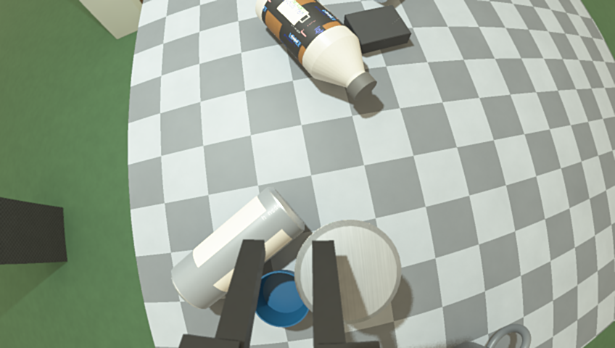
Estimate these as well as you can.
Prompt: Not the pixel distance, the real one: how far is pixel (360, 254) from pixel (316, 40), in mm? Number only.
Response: 204

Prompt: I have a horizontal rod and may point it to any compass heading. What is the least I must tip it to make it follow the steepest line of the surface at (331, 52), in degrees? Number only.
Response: 38

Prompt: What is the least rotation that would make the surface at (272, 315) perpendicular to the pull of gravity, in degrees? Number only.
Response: 84

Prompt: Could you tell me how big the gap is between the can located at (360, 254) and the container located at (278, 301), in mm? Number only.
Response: 5

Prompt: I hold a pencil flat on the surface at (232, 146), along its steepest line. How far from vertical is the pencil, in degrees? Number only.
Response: 90

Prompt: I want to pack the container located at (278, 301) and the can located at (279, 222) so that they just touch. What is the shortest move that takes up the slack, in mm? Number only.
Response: 9

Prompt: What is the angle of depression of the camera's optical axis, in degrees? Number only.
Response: 79

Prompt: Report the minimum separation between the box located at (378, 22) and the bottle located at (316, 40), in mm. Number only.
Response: 10

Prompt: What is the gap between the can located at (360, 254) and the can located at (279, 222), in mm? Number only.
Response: 8

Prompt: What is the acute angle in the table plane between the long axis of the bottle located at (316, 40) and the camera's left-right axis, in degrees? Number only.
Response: 54

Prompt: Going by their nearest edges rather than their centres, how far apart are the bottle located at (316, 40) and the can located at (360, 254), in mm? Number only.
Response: 122

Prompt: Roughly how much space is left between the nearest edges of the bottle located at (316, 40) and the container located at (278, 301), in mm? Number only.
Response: 178

